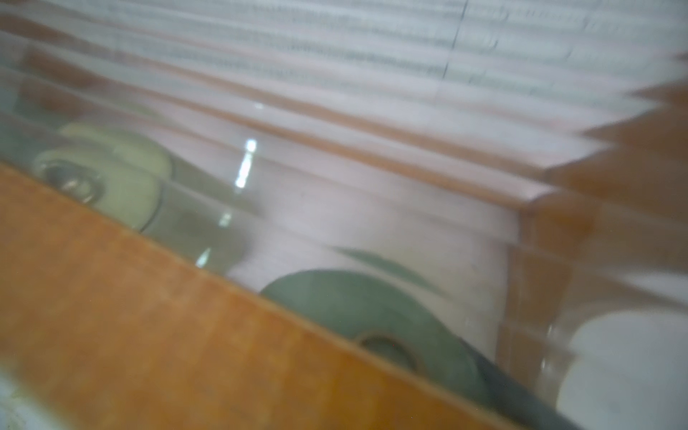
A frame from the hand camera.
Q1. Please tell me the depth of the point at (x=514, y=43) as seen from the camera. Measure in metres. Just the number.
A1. 0.235

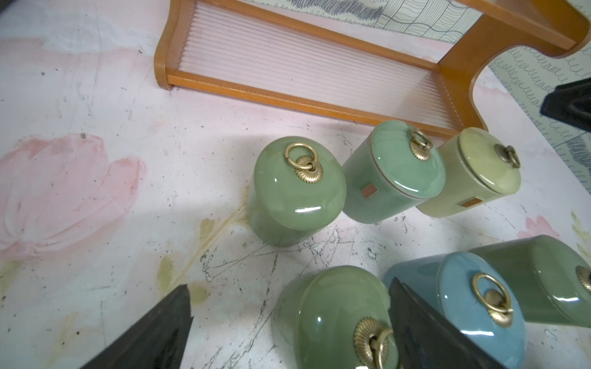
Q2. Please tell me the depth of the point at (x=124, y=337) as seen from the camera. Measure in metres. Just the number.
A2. 0.066

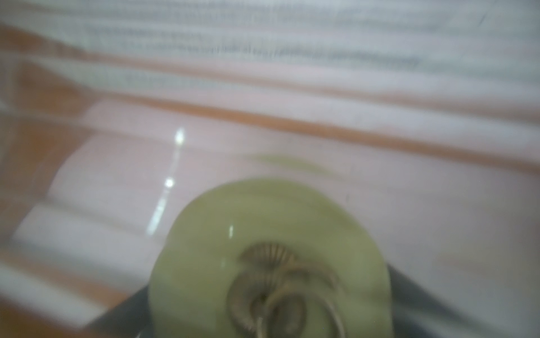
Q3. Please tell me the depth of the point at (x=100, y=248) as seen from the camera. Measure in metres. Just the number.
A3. 0.167

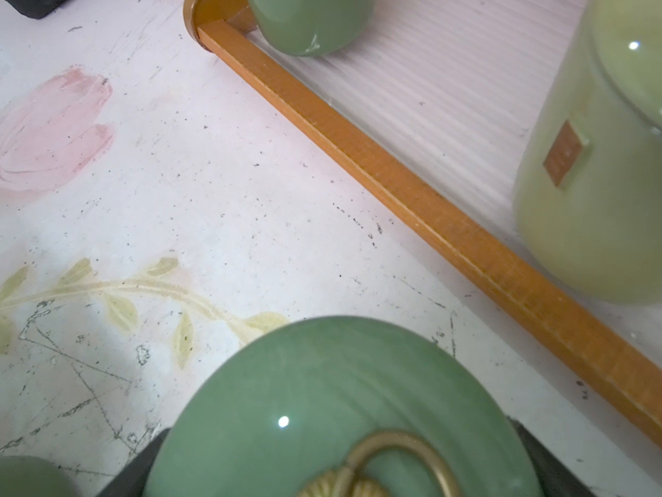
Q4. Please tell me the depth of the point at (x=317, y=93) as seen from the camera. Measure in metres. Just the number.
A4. 0.219

